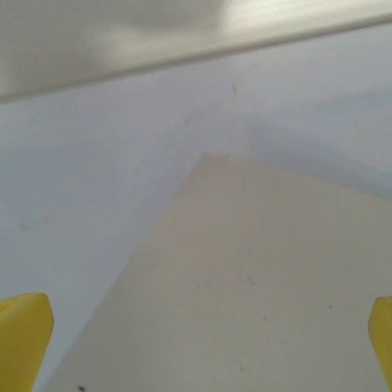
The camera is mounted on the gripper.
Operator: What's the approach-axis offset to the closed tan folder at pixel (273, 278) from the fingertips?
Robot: I'd say 9.4 cm.
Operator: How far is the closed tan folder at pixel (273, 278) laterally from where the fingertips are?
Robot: 4.2 cm right.
